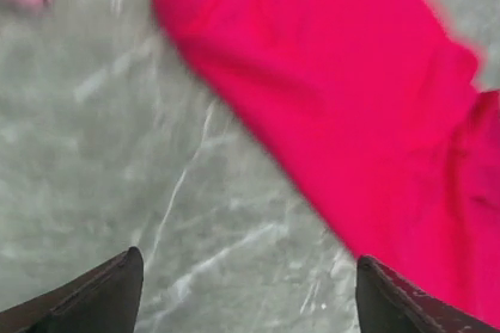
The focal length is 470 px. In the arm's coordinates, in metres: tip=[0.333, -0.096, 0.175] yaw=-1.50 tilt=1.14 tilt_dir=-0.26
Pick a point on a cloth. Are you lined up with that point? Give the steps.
Cloth: at (317, 37)
Spot straight below the gripper: (109, 269)
Gap right in the picture ≈ 0.144 m
Gap up in the picture ≈ 0.183 m
Picture right, in the arm's axes = (cos(yaw), sin(yaw)) = (cos(-1.50), sin(-1.50)) = (0.071, -0.997)
Picture up, in the arm's axes = (-sin(yaw), cos(yaw)) = (0.997, 0.071)
Move = gap right · picture right + gap up · picture up = 0.144 · (0.071, -0.997) + 0.183 · (0.997, 0.071) = (0.193, -0.131) m
Goal = tip + move = (0.333, -0.096) + (0.193, -0.131) = (0.526, -0.227) m
Distance to move = √(0.193² + (-0.131)²) = 0.233 m
Lined up (within 0.02 m)? 0.233 ≥ 0.02, so no
